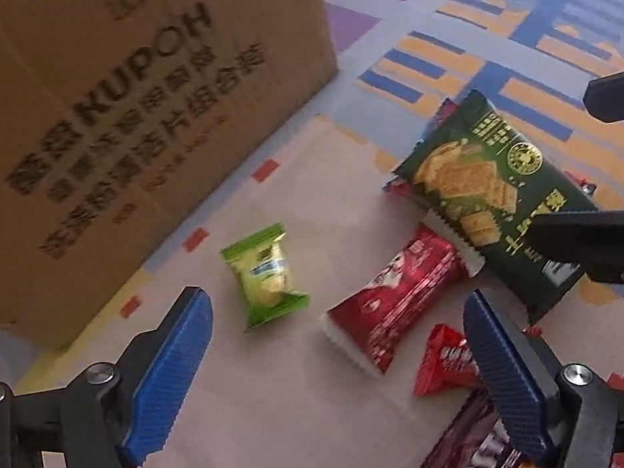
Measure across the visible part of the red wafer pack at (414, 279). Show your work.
Actual size ~ 6.1 cm
Edges: (345, 352), (457, 235)
Size in the image = sqrt((457 - 345)**2 + (352 - 235)**2) = 162 px
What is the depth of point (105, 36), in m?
0.119
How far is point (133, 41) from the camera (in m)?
0.129
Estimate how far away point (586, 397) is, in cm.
6.1
